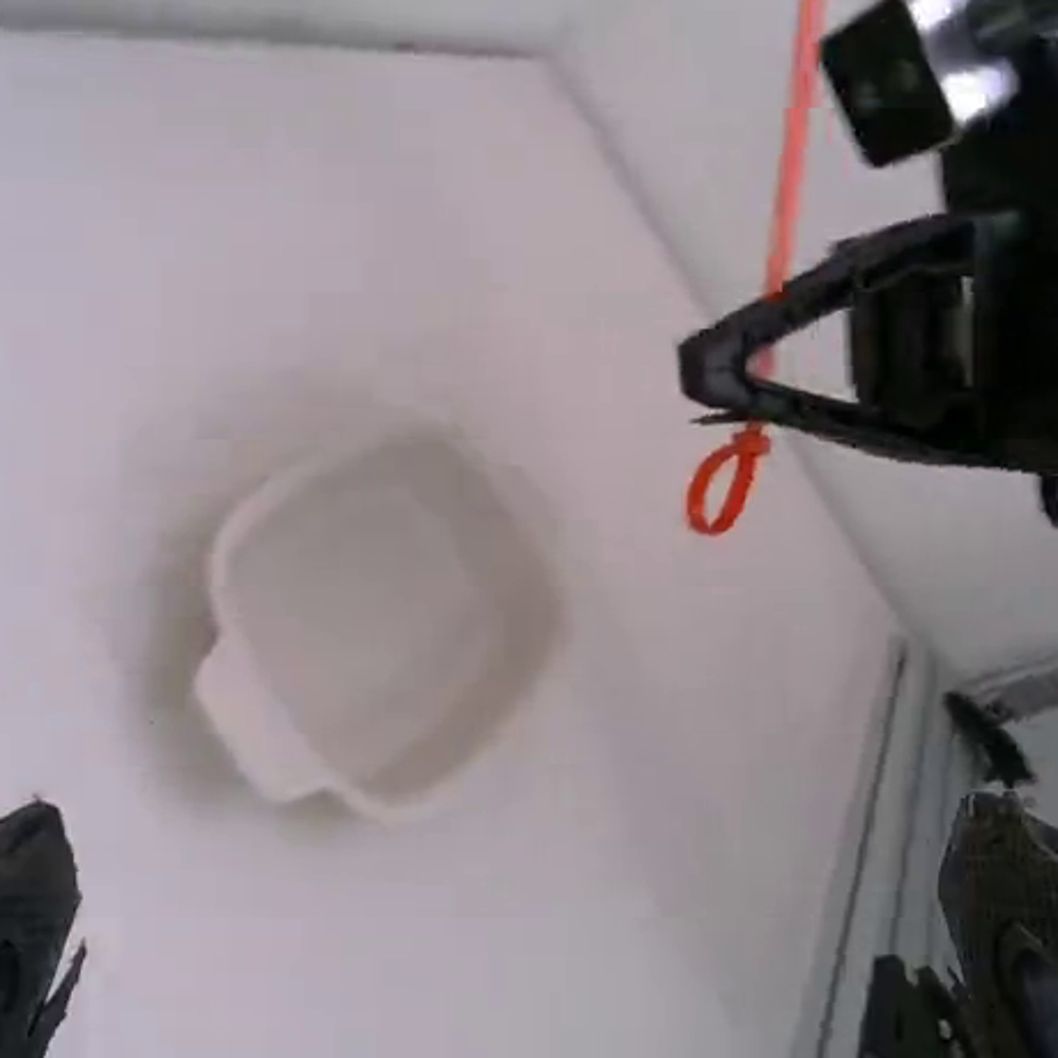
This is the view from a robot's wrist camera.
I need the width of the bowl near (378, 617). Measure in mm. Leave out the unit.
143
